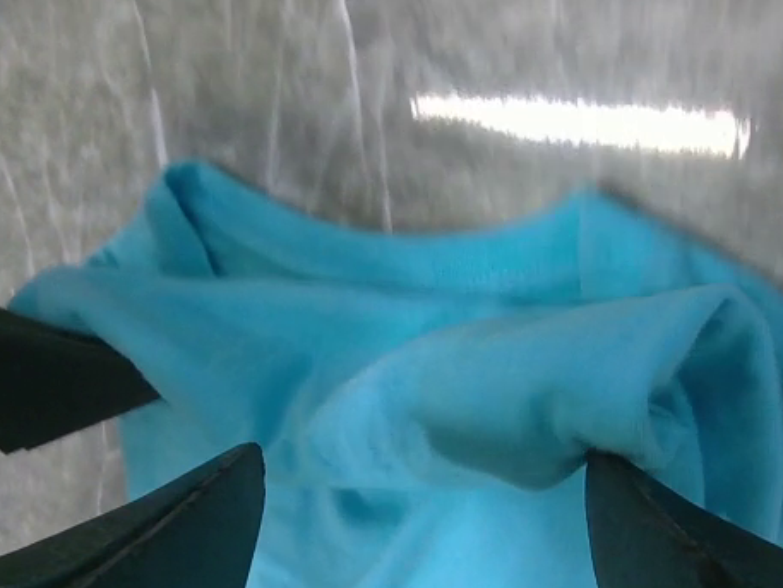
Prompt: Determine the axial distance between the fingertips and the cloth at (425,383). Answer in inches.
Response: 0.8 inches.

